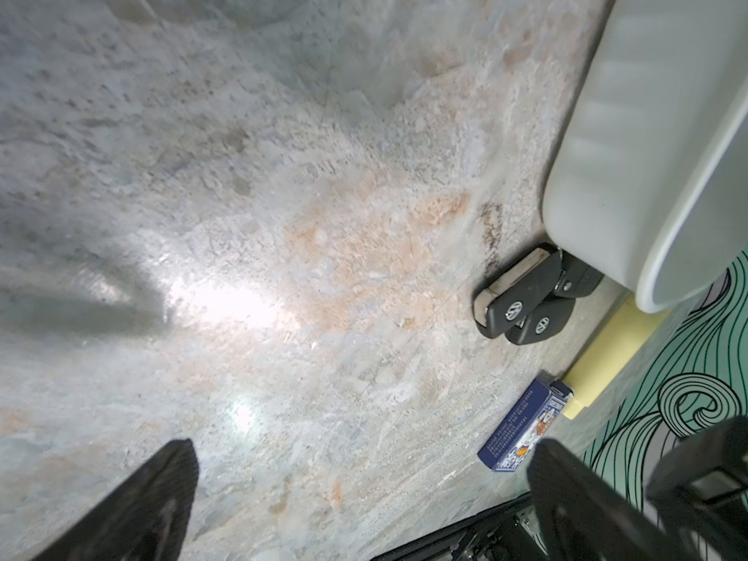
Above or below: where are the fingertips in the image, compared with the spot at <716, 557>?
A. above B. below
A. above
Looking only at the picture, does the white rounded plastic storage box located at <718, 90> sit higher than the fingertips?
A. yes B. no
A. yes
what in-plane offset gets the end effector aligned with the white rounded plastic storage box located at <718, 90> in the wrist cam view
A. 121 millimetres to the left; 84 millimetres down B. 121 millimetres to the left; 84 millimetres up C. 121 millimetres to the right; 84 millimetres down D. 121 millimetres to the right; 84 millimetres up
D. 121 millimetres to the right; 84 millimetres up
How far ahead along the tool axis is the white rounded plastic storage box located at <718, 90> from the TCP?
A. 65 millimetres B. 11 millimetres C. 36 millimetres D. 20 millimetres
A. 65 millimetres
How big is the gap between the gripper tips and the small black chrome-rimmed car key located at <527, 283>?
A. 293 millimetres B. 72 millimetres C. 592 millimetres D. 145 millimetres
D. 145 millimetres
